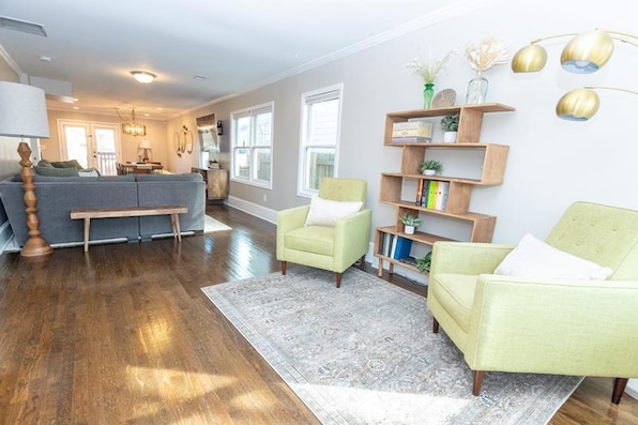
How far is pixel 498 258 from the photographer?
2.02m

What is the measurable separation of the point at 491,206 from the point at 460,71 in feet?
3.71

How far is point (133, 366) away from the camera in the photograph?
1629 millimetres

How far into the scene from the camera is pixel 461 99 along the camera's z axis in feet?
8.60

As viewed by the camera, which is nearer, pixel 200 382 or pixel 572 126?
pixel 200 382

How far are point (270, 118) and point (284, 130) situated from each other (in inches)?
25.1

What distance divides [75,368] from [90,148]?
32.8 ft

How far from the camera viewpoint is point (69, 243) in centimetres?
358

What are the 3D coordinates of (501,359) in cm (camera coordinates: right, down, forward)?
(83, 67, 145)

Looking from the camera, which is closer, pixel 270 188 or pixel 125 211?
pixel 125 211

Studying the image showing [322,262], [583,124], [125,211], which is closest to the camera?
[583,124]

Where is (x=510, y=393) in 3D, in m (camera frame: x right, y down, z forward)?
(0.95, 0.90, 1.58)

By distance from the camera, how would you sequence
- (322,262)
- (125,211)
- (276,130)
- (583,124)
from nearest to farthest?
1. (583,124)
2. (322,262)
3. (125,211)
4. (276,130)

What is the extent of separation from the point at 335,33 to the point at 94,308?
3167mm

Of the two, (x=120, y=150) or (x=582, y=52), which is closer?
(x=582, y=52)

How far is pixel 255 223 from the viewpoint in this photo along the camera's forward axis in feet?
17.1

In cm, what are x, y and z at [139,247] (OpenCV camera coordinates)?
(-211, 42, 366)

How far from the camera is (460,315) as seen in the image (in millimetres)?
1611

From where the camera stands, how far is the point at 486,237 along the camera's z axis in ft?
8.11

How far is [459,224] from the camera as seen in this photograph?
9.00 ft

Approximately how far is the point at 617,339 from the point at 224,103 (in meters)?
6.86

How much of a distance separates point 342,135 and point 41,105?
3.06 metres

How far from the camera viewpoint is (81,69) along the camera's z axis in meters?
4.72
